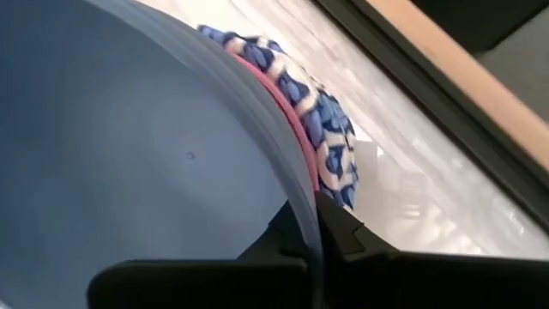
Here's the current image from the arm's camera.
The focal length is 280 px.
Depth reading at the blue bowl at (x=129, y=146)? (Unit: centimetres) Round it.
13
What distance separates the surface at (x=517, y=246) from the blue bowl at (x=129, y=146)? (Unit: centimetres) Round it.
24
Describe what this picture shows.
A dark gripper is at the edge of a large, smooth blue-grey bowl or dish, with a pink rim and a blue and white braided item partly visible behind it on a pale, shiny surface.
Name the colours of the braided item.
Blue and white
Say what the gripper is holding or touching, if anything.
The rim of a blue-grey bowl or dish
